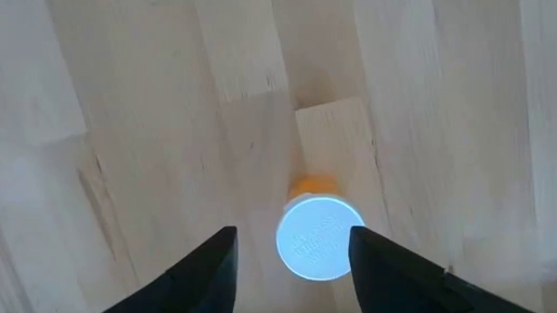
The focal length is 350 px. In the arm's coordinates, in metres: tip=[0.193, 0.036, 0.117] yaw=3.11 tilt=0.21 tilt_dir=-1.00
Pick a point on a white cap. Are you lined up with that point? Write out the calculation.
White cap: pixel (319, 218)
Spot straight below the gripper: (304, 194)
Error right in the picture ≈ 0.008 m
Error up in the picture ≈ -0.012 m
Picture right, in the arm's axes = (cos(yaw), sin(yaw)) = (cos(3.11), sin(3.11)) = (-1.000, 0.032)
Picture up, in the arm's axes = (-sin(yaw), cos(yaw)) = (-0.032, -1.000)
Move = error right × picture right + error up × picture up = 0.008 × (-1.000, 0.032) + (-0.012) × (-0.032, -1.000) = (-0.008, 0.012) m
Target = tip + move = (0.193, 0.036) + (-0.008, 0.012) = (0.185, 0.048) m
Distance to move = √((-0.008)² + 0.012²) = 0.014 m
Lined up (within 0.02 m)? 0.014 < 0.02, so yes
